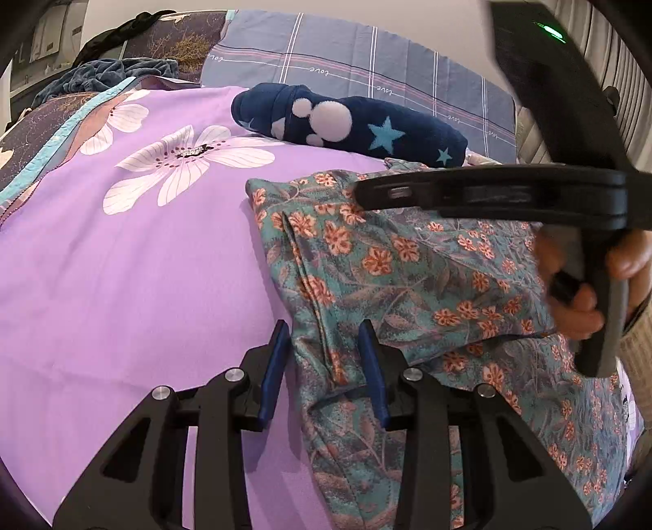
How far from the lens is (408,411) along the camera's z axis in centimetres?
6.4

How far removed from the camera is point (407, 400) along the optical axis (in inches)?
2.70

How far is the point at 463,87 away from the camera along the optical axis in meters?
0.815

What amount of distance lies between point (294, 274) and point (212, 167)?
16.9cm

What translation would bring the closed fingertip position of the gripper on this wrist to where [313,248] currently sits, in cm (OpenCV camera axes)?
(-0.6, -4.4, 0.8)

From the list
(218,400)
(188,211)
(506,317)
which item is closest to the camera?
(218,400)

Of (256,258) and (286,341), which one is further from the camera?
(256,258)

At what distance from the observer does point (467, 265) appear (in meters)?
0.167

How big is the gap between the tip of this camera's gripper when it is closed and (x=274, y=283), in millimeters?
36

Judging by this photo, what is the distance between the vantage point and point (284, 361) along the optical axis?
0.097 meters

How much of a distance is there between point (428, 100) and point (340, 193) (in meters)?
0.962

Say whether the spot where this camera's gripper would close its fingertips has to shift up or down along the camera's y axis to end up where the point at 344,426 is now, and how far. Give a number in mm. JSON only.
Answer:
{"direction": "down", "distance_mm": 34}

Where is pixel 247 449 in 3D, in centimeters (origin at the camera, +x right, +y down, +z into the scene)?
(-3.1, 7.6, 7.9)

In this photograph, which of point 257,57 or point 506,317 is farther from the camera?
point 257,57

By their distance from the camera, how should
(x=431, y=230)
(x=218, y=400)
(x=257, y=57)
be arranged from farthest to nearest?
1. (x=257, y=57)
2. (x=431, y=230)
3. (x=218, y=400)

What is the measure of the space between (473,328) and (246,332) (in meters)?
0.129

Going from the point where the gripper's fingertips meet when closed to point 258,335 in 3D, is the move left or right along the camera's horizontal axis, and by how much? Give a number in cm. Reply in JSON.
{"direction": "left", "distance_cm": 3.2}

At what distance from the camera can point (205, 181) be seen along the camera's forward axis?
204 mm

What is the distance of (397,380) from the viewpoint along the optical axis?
7.7 centimetres

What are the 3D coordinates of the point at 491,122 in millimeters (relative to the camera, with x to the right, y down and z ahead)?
(828, -699, 878)

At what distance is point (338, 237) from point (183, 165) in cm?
21.3

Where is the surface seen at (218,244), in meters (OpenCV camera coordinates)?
(-0.069, -0.013, 0.153)

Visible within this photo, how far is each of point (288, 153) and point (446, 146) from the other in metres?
0.233

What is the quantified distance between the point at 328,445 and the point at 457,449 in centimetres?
5.7

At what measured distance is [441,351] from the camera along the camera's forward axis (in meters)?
0.118

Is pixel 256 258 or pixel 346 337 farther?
pixel 256 258

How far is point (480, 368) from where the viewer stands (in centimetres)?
12.0
